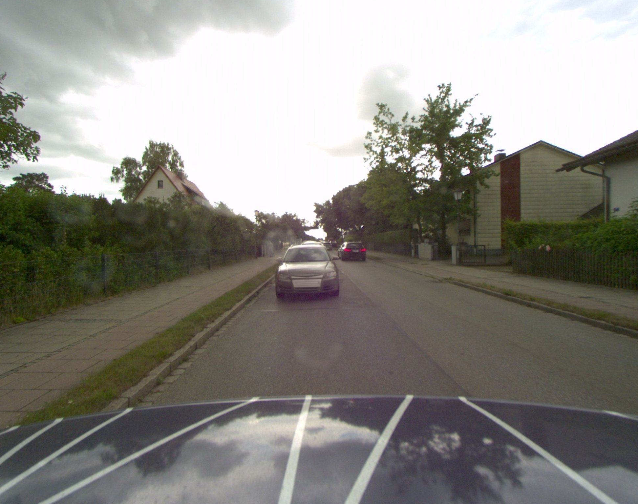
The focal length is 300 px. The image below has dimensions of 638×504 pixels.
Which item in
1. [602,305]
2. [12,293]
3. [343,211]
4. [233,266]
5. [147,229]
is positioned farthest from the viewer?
[343,211]

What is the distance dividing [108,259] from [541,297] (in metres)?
11.7

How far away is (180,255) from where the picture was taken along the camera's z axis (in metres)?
12.6

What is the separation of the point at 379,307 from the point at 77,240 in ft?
27.8

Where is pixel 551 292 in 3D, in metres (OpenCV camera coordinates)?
(6.41, 1.11, 8.55)

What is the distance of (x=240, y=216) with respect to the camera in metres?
22.9

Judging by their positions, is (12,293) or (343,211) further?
(343,211)

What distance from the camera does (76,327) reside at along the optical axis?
537cm

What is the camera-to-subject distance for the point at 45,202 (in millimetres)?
7253

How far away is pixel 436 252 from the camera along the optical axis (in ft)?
68.6

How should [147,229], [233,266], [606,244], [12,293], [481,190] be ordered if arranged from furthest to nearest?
1. [481,190]
2. [233,266]
3. [147,229]
4. [606,244]
5. [12,293]

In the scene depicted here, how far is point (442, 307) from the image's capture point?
24.2 feet

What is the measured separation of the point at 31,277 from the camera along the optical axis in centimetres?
636

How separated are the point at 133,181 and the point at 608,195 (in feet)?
165

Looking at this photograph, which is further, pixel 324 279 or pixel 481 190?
pixel 481 190

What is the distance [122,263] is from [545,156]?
28.3 meters

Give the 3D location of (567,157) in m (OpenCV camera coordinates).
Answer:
(18.70, -7.16, 23.13)

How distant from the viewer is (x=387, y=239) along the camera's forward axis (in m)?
33.3

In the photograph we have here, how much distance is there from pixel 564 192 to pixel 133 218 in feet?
93.3

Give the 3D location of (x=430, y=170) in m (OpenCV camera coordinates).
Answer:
(7.65, -5.67, 20.92)

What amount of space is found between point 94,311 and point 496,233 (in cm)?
2528

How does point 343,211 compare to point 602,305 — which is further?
point 343,211

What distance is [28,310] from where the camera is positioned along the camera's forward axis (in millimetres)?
5544
